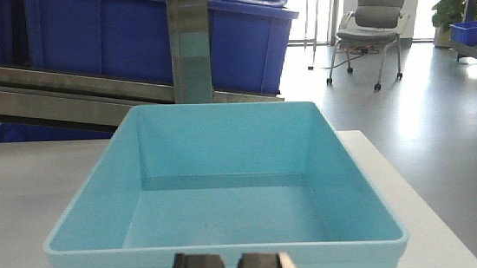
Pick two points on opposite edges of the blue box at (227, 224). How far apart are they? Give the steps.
Real size ≈ 24.2 cm
Endpoints: (49, 234), (392, 215)
Size in the image = √((392 - 49)² + (234 - 215)²) = 344 px
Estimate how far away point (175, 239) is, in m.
0.466
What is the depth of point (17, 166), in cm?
63.8
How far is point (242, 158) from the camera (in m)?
0.587
